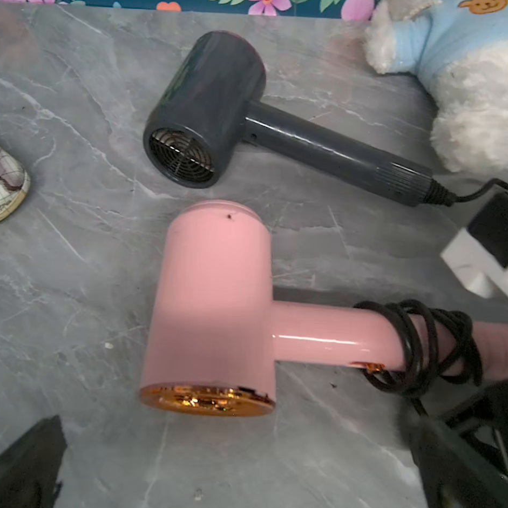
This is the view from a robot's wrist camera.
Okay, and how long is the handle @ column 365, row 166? Looks like 16.4cm.
